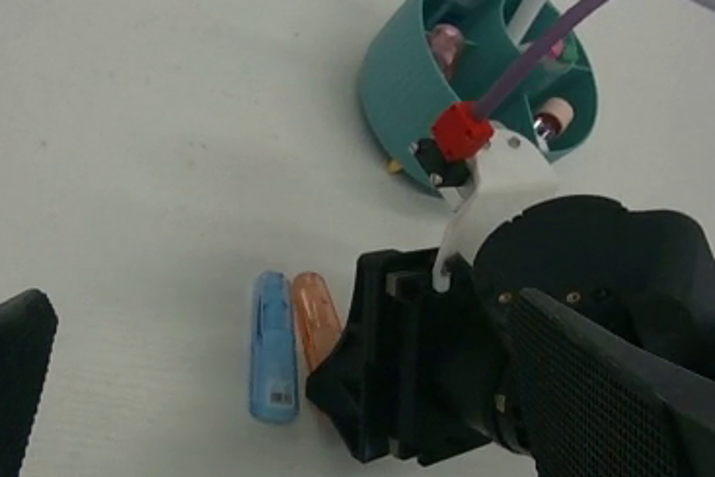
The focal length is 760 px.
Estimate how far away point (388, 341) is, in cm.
33.6
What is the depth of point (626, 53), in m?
0.744
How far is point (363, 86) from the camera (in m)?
0.520
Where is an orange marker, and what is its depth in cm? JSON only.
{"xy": [312, 302], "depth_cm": 44.6}
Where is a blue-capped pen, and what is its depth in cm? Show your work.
Position in the image: (273, 347)
Edges: (273, 271), (273, 421)
Size in pixels = 421 - 271 = 150 px
Physical size ≈ 8.5 cm
Depth = focal length · physical size / size in pixels = 760 · 8.5 / 150 = 43.1 cm
